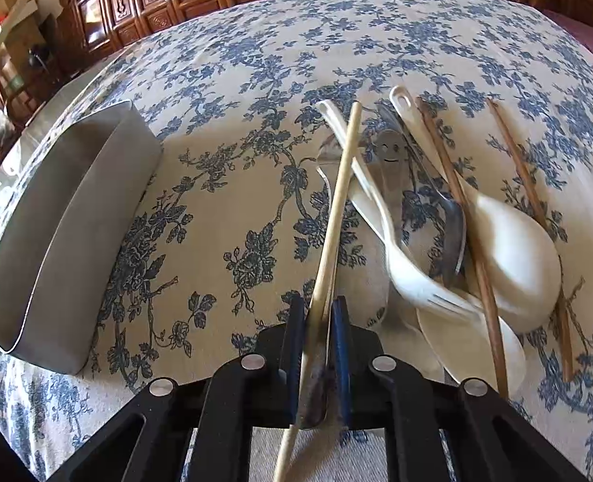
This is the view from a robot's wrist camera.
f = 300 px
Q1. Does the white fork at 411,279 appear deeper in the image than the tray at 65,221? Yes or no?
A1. no

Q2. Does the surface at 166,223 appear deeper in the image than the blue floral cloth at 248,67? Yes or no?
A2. no

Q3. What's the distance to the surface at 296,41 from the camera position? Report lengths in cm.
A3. 29.9 centimeters

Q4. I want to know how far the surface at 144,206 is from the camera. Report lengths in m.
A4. 0.201 meters

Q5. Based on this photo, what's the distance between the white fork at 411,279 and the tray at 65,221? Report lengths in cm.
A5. 18.6 centimeters

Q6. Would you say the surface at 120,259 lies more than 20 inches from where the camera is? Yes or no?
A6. no

